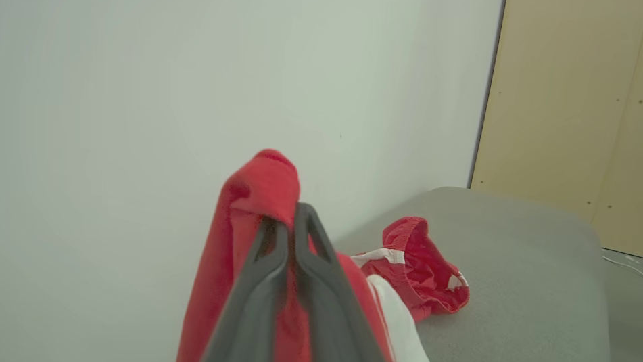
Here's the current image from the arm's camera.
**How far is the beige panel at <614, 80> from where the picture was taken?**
58.2in

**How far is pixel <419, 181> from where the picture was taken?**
52.6in

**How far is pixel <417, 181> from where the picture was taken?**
52.1in

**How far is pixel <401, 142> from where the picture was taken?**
43.7in

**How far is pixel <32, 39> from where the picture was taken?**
12.0in

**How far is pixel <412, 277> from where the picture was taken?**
22.8in

